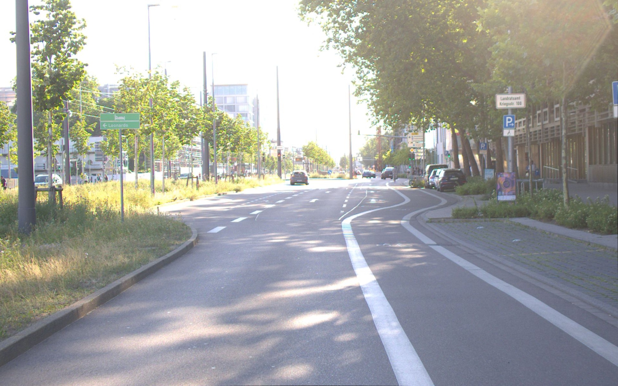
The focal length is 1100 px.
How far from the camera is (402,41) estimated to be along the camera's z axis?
158ft

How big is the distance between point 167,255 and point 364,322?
26.1 feet

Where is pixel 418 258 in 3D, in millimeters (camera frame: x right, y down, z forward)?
(1985, 1225, 19532)

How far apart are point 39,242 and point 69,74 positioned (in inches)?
301

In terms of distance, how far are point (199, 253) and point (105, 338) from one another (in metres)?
10.5

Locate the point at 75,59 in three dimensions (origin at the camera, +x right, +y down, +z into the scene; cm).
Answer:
(-556, -309, 2654)

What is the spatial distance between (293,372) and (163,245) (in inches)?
526

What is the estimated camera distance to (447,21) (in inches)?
2028

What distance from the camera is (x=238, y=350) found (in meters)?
9.49

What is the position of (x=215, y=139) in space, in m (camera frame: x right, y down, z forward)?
(-6.09, -3.30, 73.28)

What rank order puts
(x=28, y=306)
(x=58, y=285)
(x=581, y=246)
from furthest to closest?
(x=581, y=246), (x=58, y=285), (x=28, y=306)

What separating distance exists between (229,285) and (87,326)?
403 cm

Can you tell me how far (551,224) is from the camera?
27612mm

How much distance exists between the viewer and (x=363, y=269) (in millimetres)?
17481

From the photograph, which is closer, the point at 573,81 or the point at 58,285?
the point at 58,285

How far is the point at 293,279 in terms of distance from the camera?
15794 millimetres

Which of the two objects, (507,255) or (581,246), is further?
(581,246)

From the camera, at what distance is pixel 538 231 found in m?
26.3

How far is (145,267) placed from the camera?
1632 cm

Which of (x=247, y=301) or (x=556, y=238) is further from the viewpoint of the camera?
(x=556, y=238)

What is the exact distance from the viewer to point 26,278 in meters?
14.2

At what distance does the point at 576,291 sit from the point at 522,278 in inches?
88.4

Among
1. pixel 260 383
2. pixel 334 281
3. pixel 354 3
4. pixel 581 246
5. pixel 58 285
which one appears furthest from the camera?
pixel 354 3
